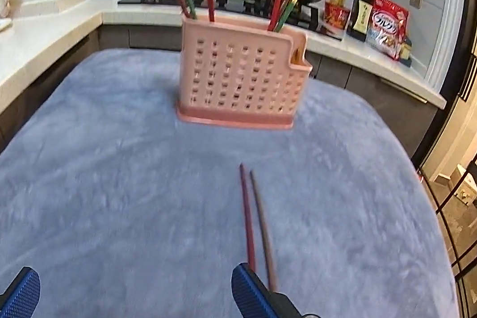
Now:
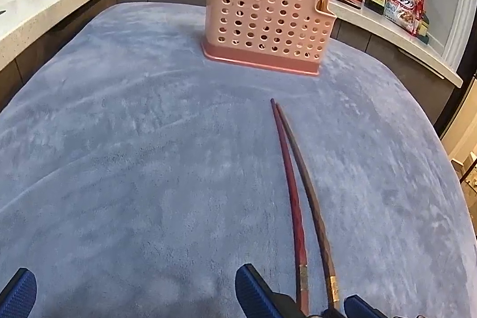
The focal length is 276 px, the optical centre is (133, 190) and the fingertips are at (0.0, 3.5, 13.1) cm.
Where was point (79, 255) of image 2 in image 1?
out of view
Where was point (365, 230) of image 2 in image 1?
[324, 293]
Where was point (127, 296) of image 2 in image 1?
out of view
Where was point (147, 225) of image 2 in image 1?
[112, 302]
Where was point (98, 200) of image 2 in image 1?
[69, 279]
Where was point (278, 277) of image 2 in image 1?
out of view
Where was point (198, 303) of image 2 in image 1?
out of view
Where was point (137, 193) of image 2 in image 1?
[104, 272]
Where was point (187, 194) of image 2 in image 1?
[150, 272]
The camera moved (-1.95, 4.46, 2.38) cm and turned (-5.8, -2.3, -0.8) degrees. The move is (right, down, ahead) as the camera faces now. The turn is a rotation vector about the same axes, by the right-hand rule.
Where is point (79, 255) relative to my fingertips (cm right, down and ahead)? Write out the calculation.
Same point in image 1: out of view, so can't triangulate
Estimated depth: about 18.5 cm
Right of the camera: about -3.8 cm
Down from the camera: about 4.5 cm
Offset = (right, down, depth) - fingertips = (-3.8, 4.5, 18.5) - (0.0, 3.5, 13.1) = (-3.8, 1.0, 5.4) cm
Between the fingers? no
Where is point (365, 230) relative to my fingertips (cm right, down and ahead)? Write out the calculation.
Same point in image 1: (324, 293)
Lens distortion: too large to triangulate
Estimated depth: about 18.0 cm
Right of the camera: about 20.9 cm
Down from the camera: about 3.6 cm
Offset = (right, down, depth) - fingertips = (20.9, 3.6, 18.0) - (0.0, 3.5, 13.1) = (20.9, 0.1, 4.9) cm
Between the fingers? no
